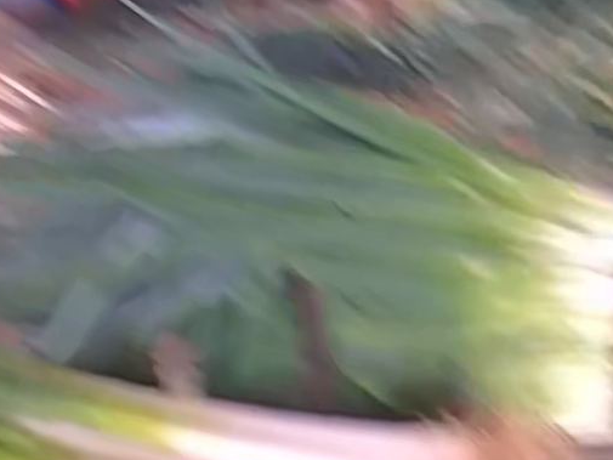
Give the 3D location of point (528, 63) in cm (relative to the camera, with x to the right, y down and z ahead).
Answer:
(57.8, -43.4, 197.7)

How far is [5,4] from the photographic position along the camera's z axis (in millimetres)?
2358

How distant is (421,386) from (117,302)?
28.8cm

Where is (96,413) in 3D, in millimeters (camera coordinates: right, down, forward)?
(-157, 139, 605)

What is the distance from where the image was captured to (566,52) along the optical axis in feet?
5.91

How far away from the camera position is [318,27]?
2365mm

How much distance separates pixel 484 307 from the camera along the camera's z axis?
2.355ft

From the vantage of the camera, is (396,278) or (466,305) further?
(466,305)

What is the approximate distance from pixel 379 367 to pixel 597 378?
0.22 m

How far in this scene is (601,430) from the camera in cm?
75.5

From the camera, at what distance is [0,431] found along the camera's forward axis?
573 millimetres

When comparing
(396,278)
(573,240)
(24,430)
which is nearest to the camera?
(24,430)

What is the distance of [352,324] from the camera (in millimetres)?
703

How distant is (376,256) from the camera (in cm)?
66.2

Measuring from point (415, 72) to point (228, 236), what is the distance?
5.385 feet

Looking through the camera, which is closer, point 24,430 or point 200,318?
point 24,430

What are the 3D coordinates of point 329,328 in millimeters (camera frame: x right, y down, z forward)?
(22, 89, 697)

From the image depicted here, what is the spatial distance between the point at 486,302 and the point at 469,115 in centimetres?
142.2

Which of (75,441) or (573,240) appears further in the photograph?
(573,240)

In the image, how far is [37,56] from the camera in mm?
1466

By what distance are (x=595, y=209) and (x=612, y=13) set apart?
1.19 metres

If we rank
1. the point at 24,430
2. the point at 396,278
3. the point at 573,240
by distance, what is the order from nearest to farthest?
the point at 24,430, the point at 396,278, the point at 573,240

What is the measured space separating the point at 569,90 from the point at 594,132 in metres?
0.23
